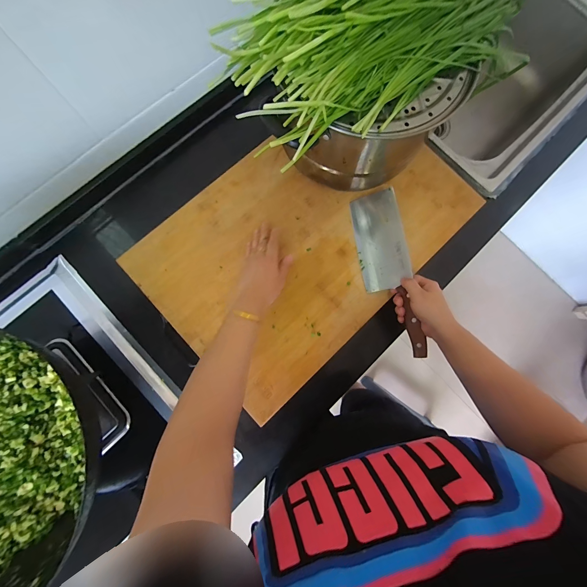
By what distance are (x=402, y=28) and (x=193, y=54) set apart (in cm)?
74.3

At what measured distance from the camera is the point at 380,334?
50.6cm

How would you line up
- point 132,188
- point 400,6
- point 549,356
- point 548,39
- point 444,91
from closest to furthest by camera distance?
1. point 400,6
2. point 444,91
3. point 132,188
4. point 548,39
5. point 549,356

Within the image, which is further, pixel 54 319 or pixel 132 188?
pixel 132 188

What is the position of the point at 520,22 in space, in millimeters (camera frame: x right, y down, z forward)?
(643, -767, 742)

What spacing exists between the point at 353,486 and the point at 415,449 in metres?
0.068

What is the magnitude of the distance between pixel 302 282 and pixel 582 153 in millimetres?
1190

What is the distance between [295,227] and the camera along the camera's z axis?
493mm

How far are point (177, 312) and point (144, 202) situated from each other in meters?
0.242

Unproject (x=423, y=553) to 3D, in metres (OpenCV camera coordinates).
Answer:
(0.083, 0.165, 0.167)

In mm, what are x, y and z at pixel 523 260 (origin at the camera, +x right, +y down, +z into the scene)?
(1172, -171, 1337)

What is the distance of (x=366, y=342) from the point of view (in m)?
0.494

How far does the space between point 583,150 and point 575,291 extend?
0.661 metres

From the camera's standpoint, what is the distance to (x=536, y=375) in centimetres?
143.4

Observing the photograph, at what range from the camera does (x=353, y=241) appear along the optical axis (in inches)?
19.23

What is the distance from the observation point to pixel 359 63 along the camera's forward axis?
1.002 feet

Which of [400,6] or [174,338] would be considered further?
[174,338]

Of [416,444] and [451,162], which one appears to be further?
[451,162]

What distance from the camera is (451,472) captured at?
0.209m

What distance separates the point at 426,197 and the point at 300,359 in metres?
0.395

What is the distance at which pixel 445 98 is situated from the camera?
348 mm

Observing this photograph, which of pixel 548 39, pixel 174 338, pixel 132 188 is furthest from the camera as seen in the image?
pixel 548 39

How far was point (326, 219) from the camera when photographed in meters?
0.497
